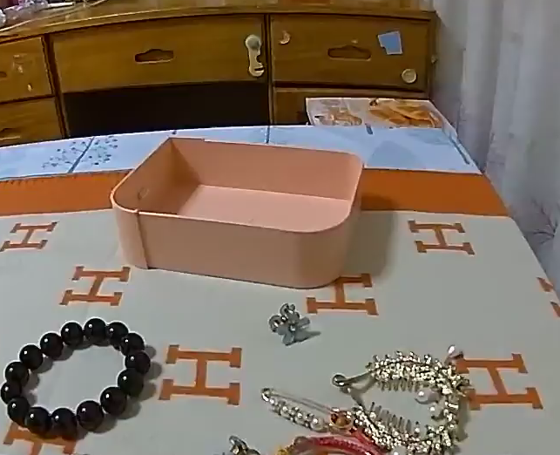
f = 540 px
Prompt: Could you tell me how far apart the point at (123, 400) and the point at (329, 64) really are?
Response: approximately 95.0 centimetres

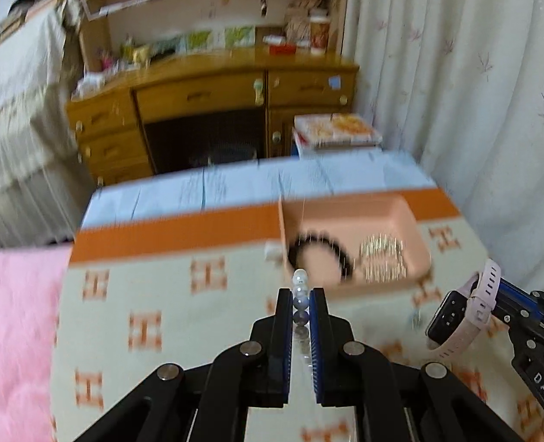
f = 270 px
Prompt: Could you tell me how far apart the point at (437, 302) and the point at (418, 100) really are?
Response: approximately 58.0 centimetres

